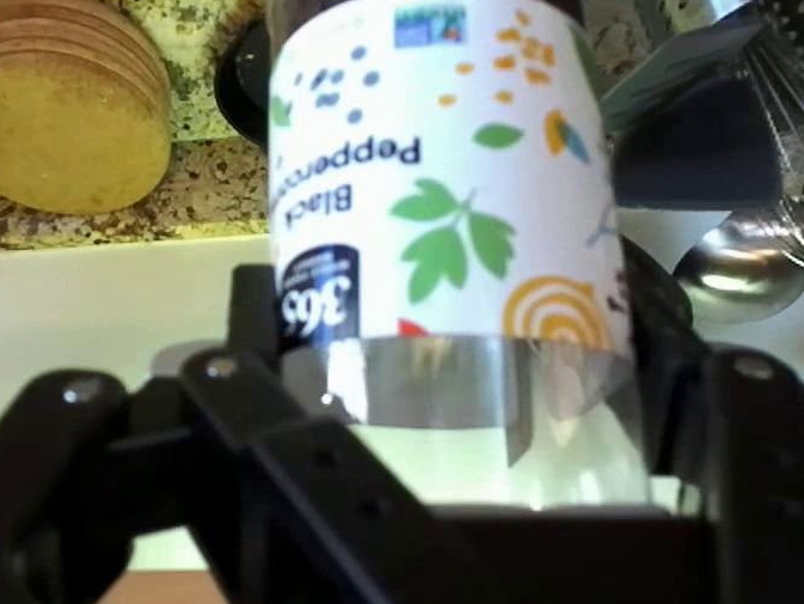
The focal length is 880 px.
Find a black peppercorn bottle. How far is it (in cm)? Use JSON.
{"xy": [443, 213], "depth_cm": 13.1}
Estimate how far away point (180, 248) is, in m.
0.77
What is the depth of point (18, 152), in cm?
71.5
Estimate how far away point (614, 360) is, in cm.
13.0
